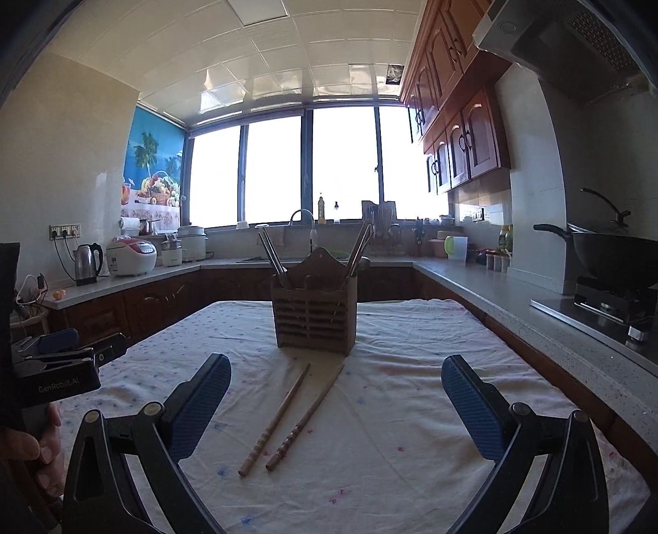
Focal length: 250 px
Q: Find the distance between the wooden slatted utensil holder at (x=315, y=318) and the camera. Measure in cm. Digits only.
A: 44.0
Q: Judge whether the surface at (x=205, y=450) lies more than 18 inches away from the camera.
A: no
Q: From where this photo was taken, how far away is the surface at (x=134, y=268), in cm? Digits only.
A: 109.3
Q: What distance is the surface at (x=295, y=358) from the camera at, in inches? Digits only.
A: 16.5
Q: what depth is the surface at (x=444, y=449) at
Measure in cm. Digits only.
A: 19.6
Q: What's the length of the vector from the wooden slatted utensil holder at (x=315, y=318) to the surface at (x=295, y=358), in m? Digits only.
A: 0.078
